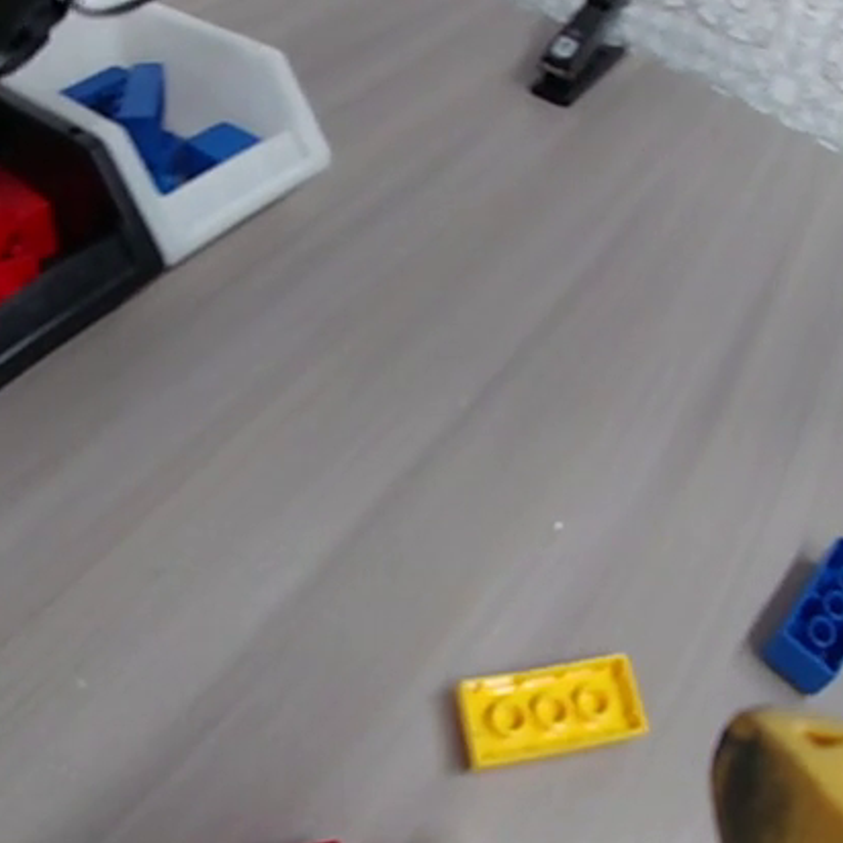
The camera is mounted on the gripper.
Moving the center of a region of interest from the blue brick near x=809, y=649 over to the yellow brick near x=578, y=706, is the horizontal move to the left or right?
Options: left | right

left

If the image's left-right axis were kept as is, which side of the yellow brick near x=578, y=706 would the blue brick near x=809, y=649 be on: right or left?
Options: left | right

right

